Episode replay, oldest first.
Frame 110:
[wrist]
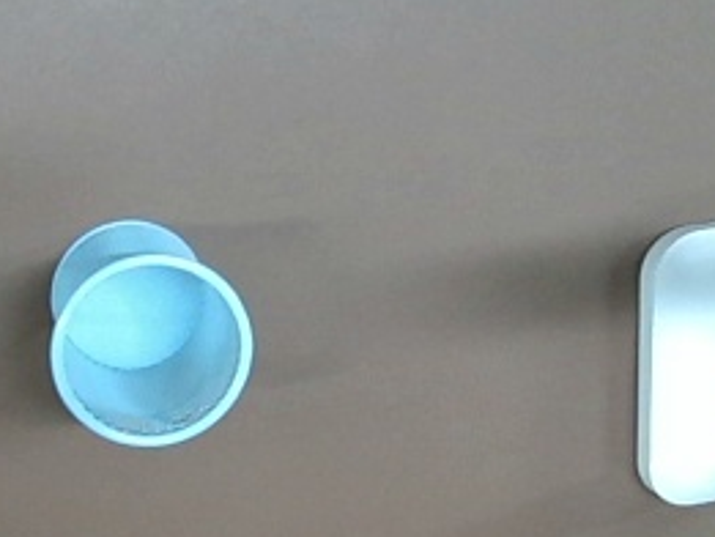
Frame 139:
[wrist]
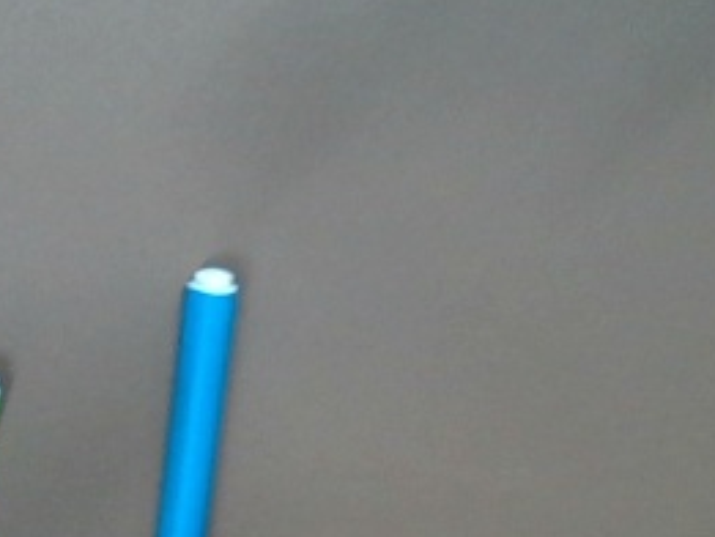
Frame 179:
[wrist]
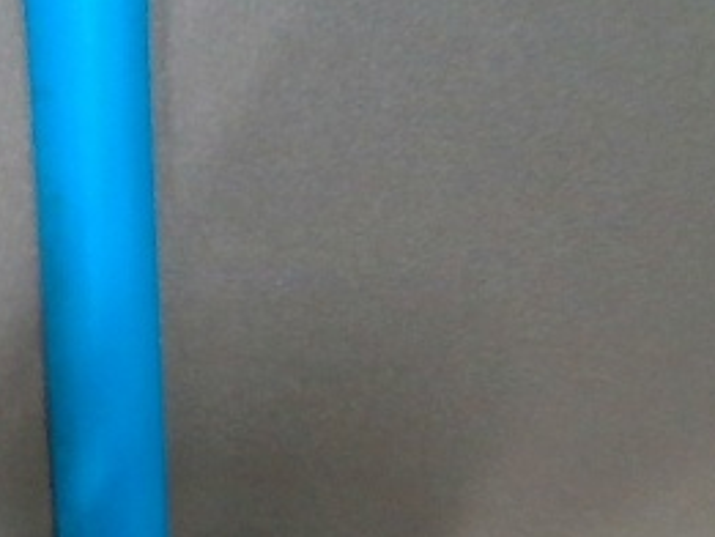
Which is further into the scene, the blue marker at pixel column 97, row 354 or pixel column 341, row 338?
Pixel column 341, row 338.

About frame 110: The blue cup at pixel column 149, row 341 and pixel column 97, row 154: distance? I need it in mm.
Roughly 101mm.

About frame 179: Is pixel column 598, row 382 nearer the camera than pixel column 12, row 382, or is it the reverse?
Pixel column 12, row 382.

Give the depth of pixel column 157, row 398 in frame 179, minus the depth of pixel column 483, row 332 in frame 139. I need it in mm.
-223mm.

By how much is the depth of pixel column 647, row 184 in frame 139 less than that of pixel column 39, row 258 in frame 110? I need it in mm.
169mm.

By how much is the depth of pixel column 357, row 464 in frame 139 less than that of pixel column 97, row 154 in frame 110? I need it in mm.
176mm.

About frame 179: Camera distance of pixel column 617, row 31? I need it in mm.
Roughly 153mm.

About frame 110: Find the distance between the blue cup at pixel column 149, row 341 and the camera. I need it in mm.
Roughly 549mm.

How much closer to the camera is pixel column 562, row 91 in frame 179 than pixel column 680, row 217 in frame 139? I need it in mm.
216mm.

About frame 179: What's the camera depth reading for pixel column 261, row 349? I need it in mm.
Roughly 146mm.

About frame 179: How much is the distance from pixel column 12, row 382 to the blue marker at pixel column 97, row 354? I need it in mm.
Roughly 18mm.

